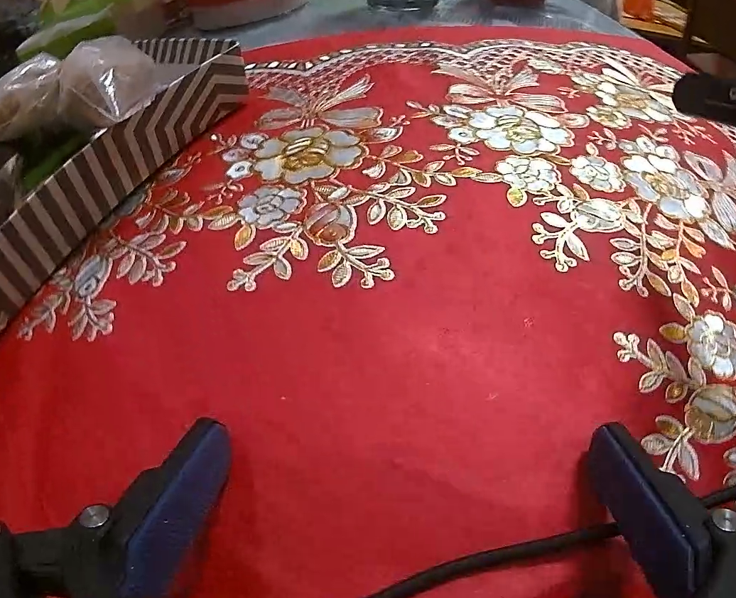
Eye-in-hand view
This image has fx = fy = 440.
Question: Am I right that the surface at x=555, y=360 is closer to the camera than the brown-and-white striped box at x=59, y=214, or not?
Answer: yes

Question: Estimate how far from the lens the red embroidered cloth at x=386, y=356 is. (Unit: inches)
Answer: Its depth is about 5.2 inches.

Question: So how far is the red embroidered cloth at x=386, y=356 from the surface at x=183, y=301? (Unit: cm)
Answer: Best guess: 7.8 centimeters.

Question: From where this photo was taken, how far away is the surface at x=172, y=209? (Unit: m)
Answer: I'd say 0.184 meters.

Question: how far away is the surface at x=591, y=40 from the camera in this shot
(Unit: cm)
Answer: Roughly 29.8 centimeters from the viewpoint.

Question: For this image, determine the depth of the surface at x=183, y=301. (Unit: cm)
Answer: Estimated at 15.1 centimeters.

